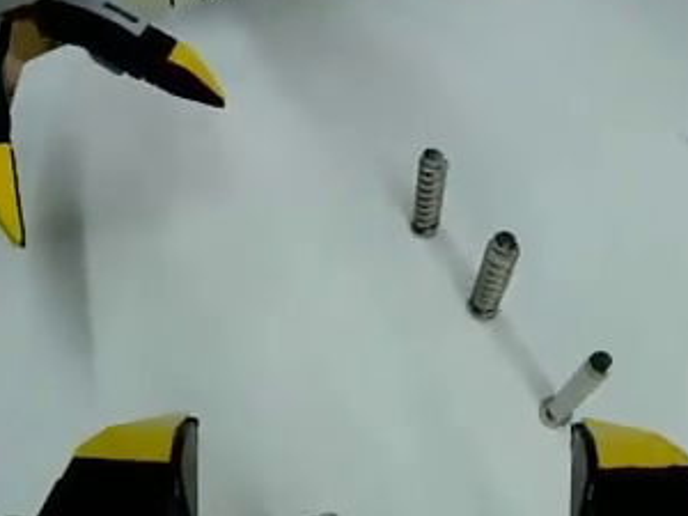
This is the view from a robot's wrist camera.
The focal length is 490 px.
true distance the spot at (200, 202) to the spot at (219, 14) - 306 mm
the spot at (189, 315) camera distance - 258 mm
the spot at (200, 202) distance to camera - 310 mm
the spot at (189, 315) ↔ the spot at (512, 3) distance - 504 mm
lens-to-spot at (345, 67) distance - 405 mm
